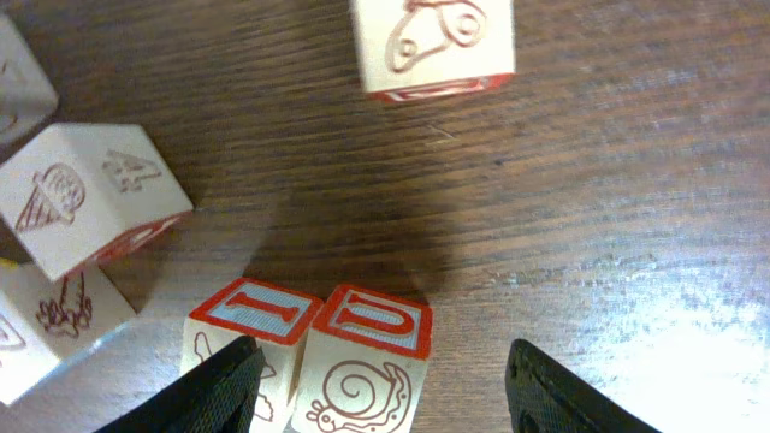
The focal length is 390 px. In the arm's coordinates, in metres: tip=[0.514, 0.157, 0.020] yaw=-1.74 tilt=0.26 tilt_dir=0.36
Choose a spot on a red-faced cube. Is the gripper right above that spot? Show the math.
Red-faced cube: at (367, 350)
Going straight down, the gripper lands at: (380, 358)
Gap right in the picture: about -0.004 m
Gap up in the picture: about 0.003 m
Picture right, in the arm's axes = (cos(yaw), sin(yaw)) = (cos(-1.74), sin(-1.74)) = (-0.168, -0.986)
Picture up, in the arm's axes = (-sin(yaw), cos(yaw)) = (0.986, -0.168)
Move = gap right * picture right + gap up * picture up = -0.004 * (-0.168, -0.986) + 0.003 * (0.986, -0.168) = (0.004, 0.003) m
Target = tip + move = (0.514, 0.157) + (0.004, 0.003) = (0.518, 0.160) m
Length of the move = sqrt(0.004^2 + 0.003^2) = 0.005 m
Lined up (within 0.02 m)? 0.005 < 0.02, so yes
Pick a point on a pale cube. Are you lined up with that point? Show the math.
Pale cube: at (92, 194)
Going straight down, the gripper lands at: (380, 358)
Gap right in the picture: about -0.072 m
Gap up in the picture: about 0.039 m
Picture right, in the arm's axes = (cos(yaw), sin(yaw)) = (cos(-1.74), sin(-1.74)) = (-0.168, -0.986)
Picture up, in the arm's axes = (-sin(yaw), cos(yaw)) = (0.986, -0.168)
Move = gap right * picture right + gap up * picture up = -0.072 * (-0.168, -0.986) + 0.039 * (0.986, -0.168) = (0.051, 0.064) m
Target = tip + move = (0.514, 0.157) + (0.051, 0.064) = (0.565, 0.221) m
Length of the move = sqrt(0.051^2 + 0.064^2) = 0.082 m
Lined up (within 0.02 m)? 0.082 >= 0.02, so no
